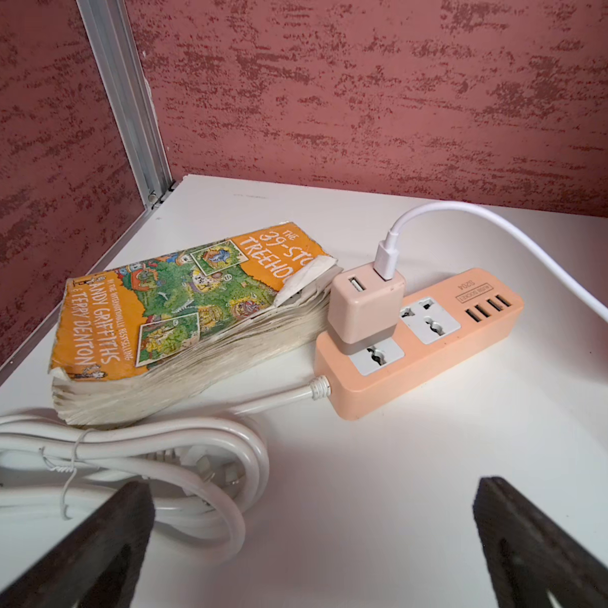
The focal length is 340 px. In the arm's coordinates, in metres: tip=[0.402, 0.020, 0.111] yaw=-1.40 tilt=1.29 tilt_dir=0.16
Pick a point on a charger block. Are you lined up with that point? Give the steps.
Charger block: pixel (365, 310)
Spot straight below the gripper: (307, 579)
Offset right in the image ≈ 0.031 m
Offset up in the image ≈ 0.104 m
Image right, in the arm's axes = (cos(yaw), sin(yaw)) = (cos(-1.40), sin(-1.40)) = (0.170, -0.985)
Image up, in the arm's axes = (-sin(yaw), cos(yaw)) = (0.985, 0.170)
Move = offset right * image right + offset up * image up = 0.031 * (0.170, -0.985) + 0.104 * (0.985, 0.170) = (0.108, -0.013) m
Goal = tip + move = (0.402, 0.020) + (0.108, -0.013) = (0.510, 0.007) m
Distance to move = sqrt(0.108^2 + (-0.013)^2) = 0.109 m
Lined up (within 0.02 m)? 0.109 >= 0.02, so no
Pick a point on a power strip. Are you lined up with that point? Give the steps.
Power strip: pixel (437, 342)
Spot straight below the gripper: (307, 579)
Offset right in the image ≈ 0.086 m
Offset up in the image ≈ 0.115 m
Image right, in the arm's axes = (cos(yaw), sin(yaw)) = (cos(-1.40), sin(-1.40)) = (0.170, -0.985)
Image up, in the arm's axes = (-sin(yaw), cos(yaw)) = (0.985, 0.170)
Move = offset right * image right + offset up * image up = 0.086 * (0.170, -0.985) + 0.115 * (0.985, 0.170) = (0.128, -0.065) m
Goal = tip + move = (0.402, 0.020) + (0.128, -0.065) = (0.530, -0.045) m
Distance to move = sqrt(0.128^2 + (-0.065)^2) = 0.144 m
Lined up (within 0.02 m)? 0.144 >= 0.02, so no
